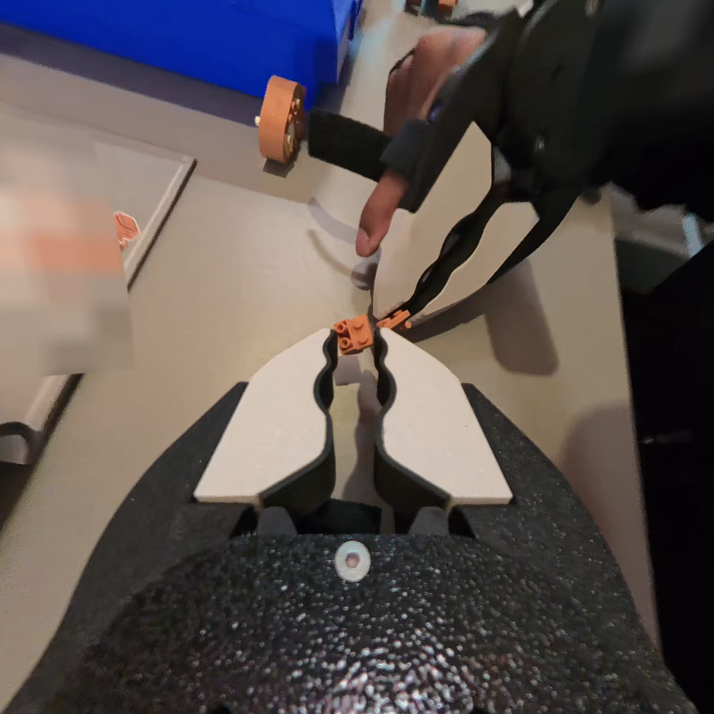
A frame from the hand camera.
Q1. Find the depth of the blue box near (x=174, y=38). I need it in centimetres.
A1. In camera coordinates, the blue box near (x=174, y=38) has a depth of 20.4 centimeters.

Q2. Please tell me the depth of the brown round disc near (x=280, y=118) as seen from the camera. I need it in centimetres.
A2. From where the picture was taken, the brown round disc near (x=280, y=118) is about 18.6 centimeters away.

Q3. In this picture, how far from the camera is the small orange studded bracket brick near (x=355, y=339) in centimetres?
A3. The picture puts the small orange studded bracket brick near (x=355, y=339) at a depth of 14.2 centimeters.

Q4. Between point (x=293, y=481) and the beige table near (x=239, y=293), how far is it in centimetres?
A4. The beige table near (x=239, y=293) and point (x=293, y=481) sit about 14.0 centimeters from each other.

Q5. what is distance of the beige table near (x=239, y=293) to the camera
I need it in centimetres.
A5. Along the camera's viewing axis, the beige table near (x=239, y=293) is 17.7 centimeters out.

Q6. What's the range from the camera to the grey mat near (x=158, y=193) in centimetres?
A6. The distance between the lens and the grey mat near (x=158, y=193) is 18.7 centimeters.

